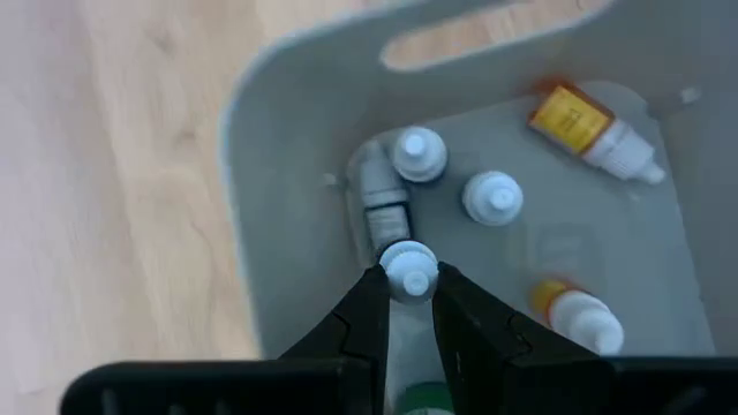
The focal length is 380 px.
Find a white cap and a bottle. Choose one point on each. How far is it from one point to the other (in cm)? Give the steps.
White cap: pixel (419, 151), depth: about 11.9 cm
Bottle: pixel (570, 119), depth: about 12.7 cm
Gap across the image: about 5.4 cm
Depth gap = 12.7 - 11.9 = 0.8 cm
Straight-line distance = sqrt(gap across the image^2 + depth gap^2) = sqrt(5.4^2 + 0.8^2) = 5.5 cm
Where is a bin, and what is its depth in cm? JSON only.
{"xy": [321, 98], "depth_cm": 10.8}
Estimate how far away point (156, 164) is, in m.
0.174
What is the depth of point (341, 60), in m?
0.096
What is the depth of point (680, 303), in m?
0.135
